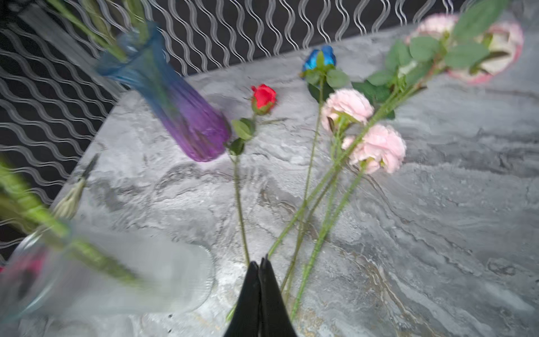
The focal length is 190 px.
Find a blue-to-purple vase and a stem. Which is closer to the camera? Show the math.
Blue-to-purple vase: at (197, 125), depth: about 33.6 cm
Stem: at (236, 160), depth: about 38.5 cm
Comparison: 33.6 < 38.5
Closer: blue-to-purple vase
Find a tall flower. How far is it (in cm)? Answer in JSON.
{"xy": [380, 149], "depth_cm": 26.1}
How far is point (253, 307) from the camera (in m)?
0.07
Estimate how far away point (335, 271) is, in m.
0.24
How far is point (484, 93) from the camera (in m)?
0.29
